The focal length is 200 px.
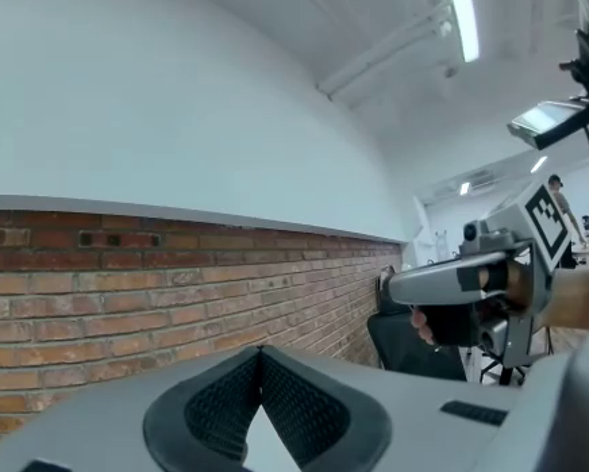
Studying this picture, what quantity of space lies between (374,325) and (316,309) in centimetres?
35.5

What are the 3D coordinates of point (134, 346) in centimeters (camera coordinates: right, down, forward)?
(-40.1, 28.4, 37.4)

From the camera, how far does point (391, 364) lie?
35.10 inches

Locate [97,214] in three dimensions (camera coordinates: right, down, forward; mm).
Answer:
(-511, -68, 386)

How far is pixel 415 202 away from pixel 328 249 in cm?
240.9

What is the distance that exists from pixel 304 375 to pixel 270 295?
0.735 metres

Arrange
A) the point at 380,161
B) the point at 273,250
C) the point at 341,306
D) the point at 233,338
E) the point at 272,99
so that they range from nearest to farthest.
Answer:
the point at 233,338 → the point at 273,250 → the point at 272,99 → the point at 341,306 → the point at 380,161

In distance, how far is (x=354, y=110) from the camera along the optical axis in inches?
96.55

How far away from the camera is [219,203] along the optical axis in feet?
1.803

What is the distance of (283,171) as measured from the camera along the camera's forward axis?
0.840 meters

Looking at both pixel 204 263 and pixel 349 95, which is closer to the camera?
pixel 204 263

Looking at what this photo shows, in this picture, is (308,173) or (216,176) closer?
(216,176)

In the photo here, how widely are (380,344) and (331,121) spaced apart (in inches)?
64.22

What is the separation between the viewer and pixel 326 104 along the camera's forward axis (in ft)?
5.447

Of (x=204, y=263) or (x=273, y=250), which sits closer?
(x=204, y=263)

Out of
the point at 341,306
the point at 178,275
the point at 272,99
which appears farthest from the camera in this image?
the point at 341,306

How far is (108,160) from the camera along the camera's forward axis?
0.332 metres

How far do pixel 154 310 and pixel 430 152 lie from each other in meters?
3.600

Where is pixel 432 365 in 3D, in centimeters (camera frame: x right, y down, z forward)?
(73.4, 63.7, 84.8)

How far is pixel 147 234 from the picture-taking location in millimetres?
485

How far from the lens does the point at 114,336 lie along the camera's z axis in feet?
1.131

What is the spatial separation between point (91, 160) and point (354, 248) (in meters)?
1.549

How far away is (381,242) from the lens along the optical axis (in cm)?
214.5
